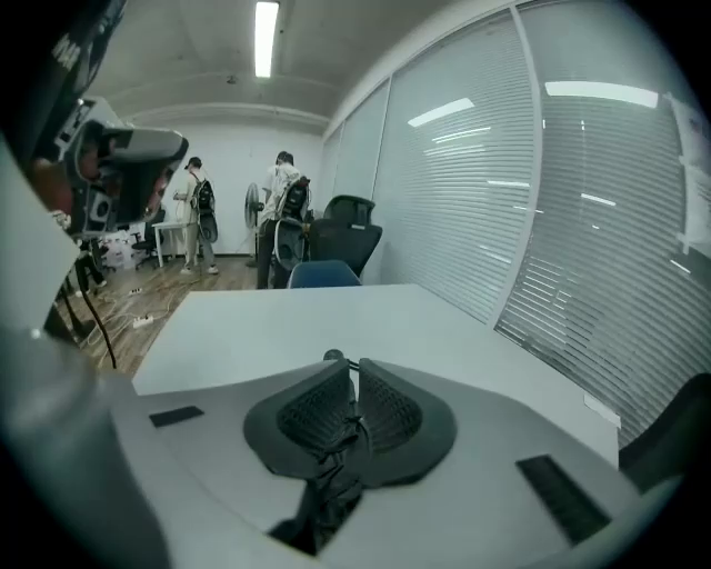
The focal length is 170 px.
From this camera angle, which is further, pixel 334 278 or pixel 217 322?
pixel 334 278

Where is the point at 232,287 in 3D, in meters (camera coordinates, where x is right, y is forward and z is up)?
(-1.794, 2.111, -0.088)

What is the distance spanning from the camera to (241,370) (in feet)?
0.91

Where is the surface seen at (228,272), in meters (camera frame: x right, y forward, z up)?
(-2.198, 2.469, 0.142)

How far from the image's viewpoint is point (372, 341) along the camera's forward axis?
43.4cm

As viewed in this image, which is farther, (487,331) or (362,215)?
(362,215)

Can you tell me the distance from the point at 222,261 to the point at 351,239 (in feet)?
10.59

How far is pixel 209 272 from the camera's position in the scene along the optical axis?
227.8 centimetres

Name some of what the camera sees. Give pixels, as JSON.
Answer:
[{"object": "umbrella", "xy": [317, 506]}]

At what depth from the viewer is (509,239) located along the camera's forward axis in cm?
47.2

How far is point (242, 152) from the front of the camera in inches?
92.98

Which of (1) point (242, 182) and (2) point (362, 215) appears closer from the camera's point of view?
(2) point (362, 215)

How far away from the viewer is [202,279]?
209.9 centimetres

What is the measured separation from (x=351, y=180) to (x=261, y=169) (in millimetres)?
2295

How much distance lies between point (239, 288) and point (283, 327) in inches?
88.17

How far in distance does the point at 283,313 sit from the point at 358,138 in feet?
6.21

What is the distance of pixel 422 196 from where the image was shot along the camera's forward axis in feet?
2.72

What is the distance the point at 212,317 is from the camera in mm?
392
